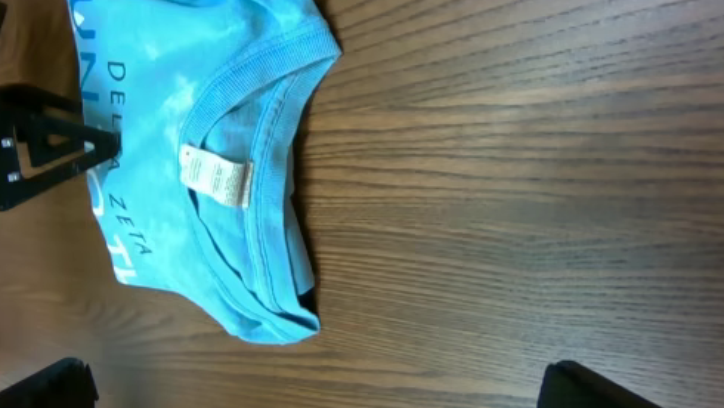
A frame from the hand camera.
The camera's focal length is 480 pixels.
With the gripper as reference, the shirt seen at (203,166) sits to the left.
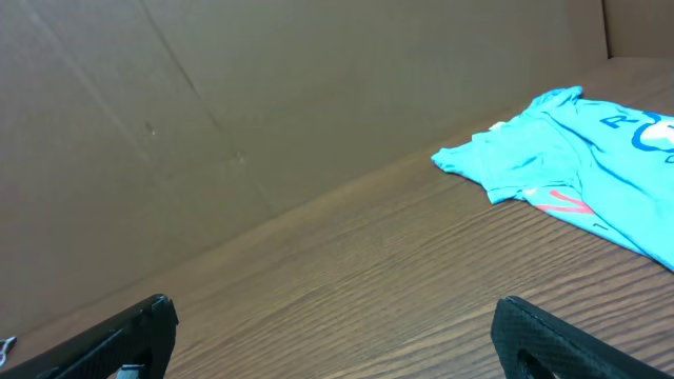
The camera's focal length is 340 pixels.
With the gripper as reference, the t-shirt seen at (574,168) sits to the right.
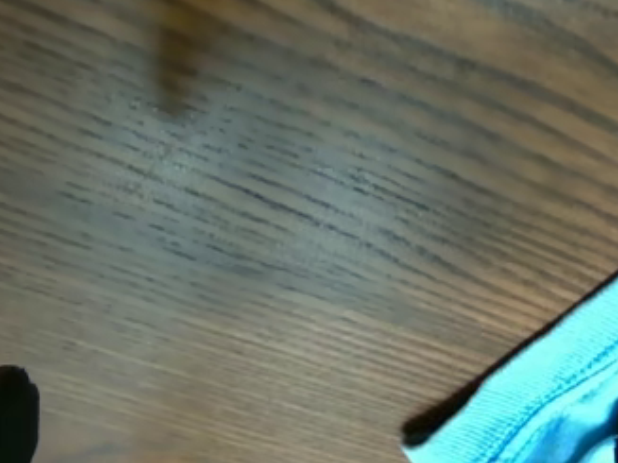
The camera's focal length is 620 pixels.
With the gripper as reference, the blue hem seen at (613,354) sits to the right.
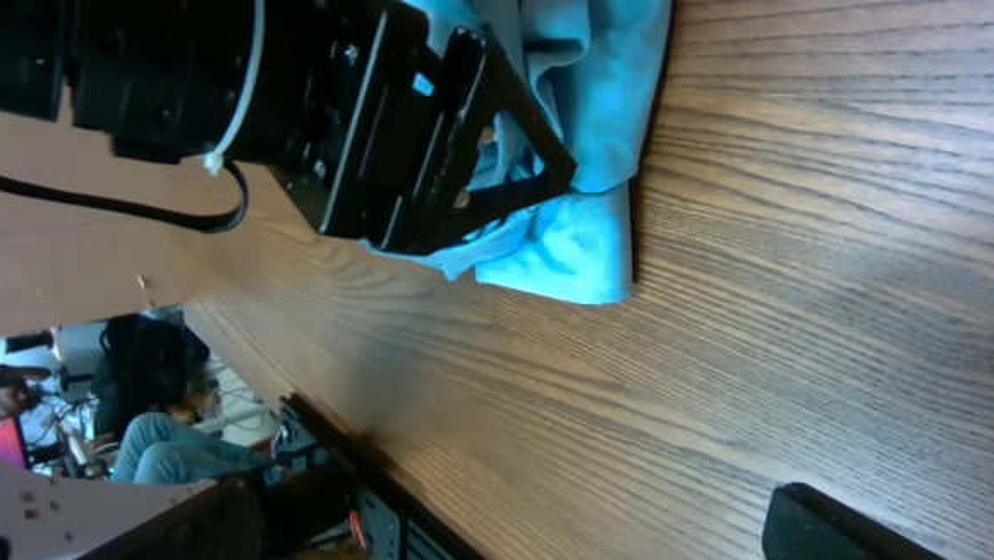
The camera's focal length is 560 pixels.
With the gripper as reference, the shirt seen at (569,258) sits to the right.
